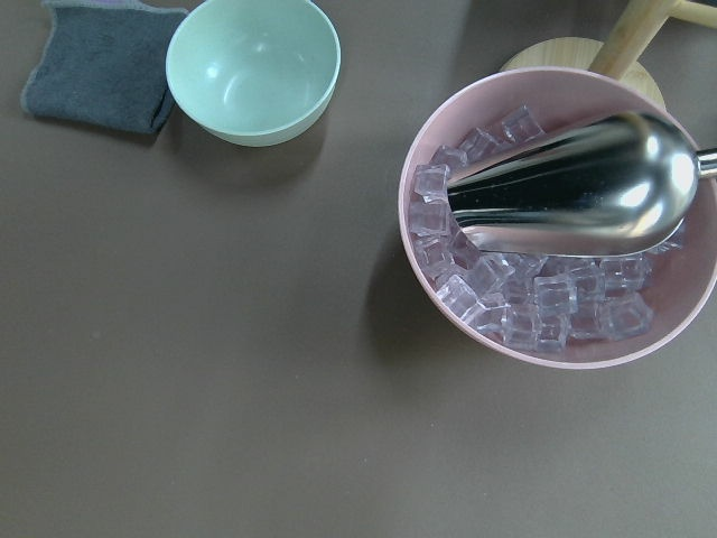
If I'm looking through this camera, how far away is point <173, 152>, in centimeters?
44.0 cm
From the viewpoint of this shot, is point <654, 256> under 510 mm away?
yes
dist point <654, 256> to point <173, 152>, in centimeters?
38.0 cm
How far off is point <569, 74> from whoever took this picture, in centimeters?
34.8 cm
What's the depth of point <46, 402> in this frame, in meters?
0.386 m
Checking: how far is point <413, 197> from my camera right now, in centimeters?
34.9 cm
